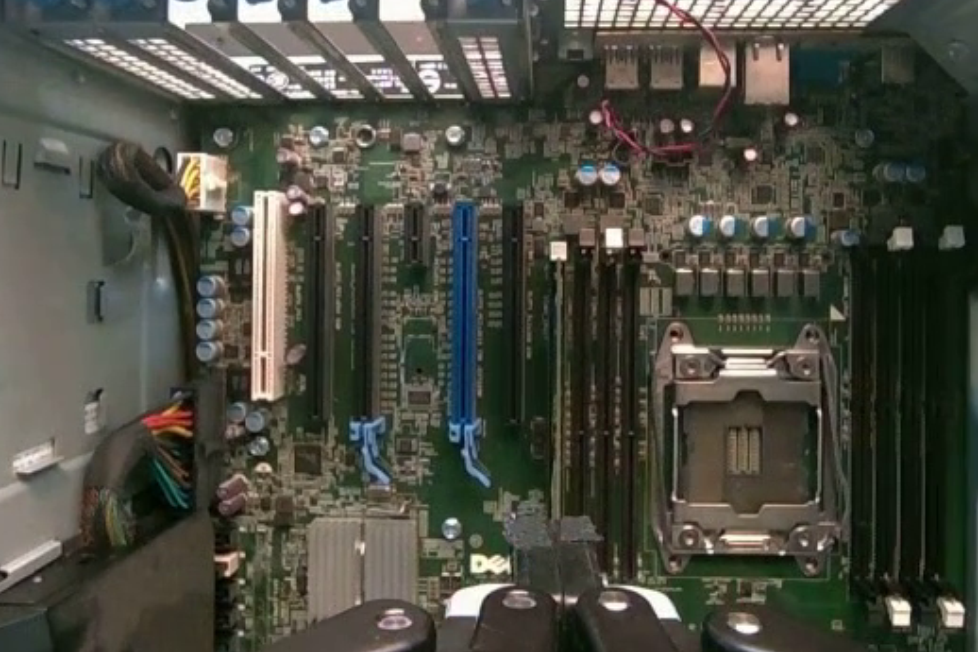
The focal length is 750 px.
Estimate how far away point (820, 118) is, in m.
0.31
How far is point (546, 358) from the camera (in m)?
0.31
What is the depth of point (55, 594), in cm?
21.0
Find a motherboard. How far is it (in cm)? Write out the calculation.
Location: (486, 318)
Opposite edges: (204, 361), (963, 361)
Apparent size = 963 - 204 = 759 px
True size ≈ 31.8 cm
Distance = focal length × true size / apparent size = 750 × 31.8 / 759 = 31.4 cm
